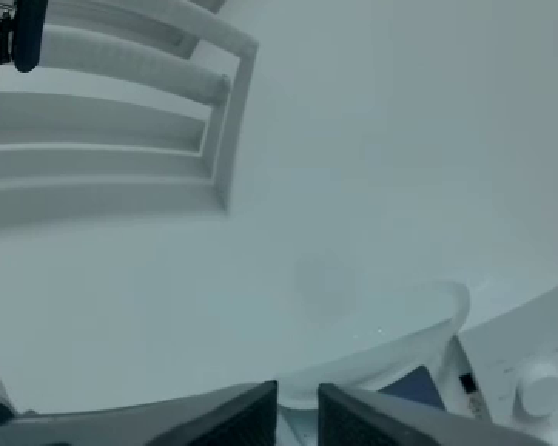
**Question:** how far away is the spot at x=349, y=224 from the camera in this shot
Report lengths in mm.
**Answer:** Looking through the camera, the spot at x=349, y=224 is about 600 mm away.

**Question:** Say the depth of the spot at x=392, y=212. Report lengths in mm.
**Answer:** From the viewpoint of this photo, the spot at x=392, y=212 is 523 mm away.

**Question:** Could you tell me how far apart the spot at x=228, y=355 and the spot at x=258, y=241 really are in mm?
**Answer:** distance from the spot at x=228, y=355 to the spot at x=258, y=241 is roughly 400 mm

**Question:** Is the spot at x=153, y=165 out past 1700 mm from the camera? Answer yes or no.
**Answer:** No

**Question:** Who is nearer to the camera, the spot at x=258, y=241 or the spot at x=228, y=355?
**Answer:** Out of the spot at x=258, y=241 and the spot at x=228, y=355, closest to the camera is the spot at x=228, y=355.

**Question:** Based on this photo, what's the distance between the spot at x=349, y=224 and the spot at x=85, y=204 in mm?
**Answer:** Measured point to point, the spot at x=349, y=224 and the spot at x=85, y=204 are 775 mm apart.

